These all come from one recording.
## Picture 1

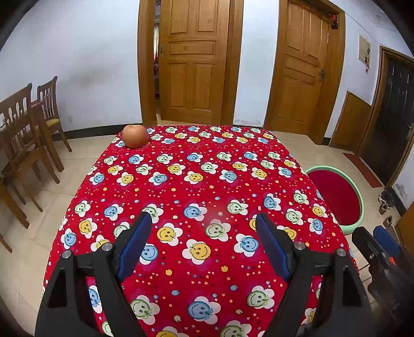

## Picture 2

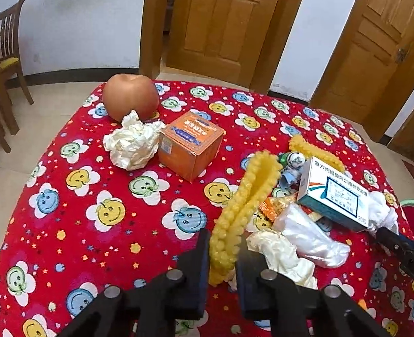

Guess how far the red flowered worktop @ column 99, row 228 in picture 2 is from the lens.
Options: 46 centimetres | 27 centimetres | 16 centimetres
16 centimetres
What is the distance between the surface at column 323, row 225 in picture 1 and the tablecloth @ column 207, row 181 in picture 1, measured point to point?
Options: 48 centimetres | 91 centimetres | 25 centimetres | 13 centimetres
25 centimetres
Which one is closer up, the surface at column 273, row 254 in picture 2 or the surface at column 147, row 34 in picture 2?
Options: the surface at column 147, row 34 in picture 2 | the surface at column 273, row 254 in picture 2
the surface at column 273, row 254 in picture 2
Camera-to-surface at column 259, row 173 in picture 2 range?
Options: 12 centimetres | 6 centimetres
12 centimetres
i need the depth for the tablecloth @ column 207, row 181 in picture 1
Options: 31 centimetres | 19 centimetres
31 centimetres
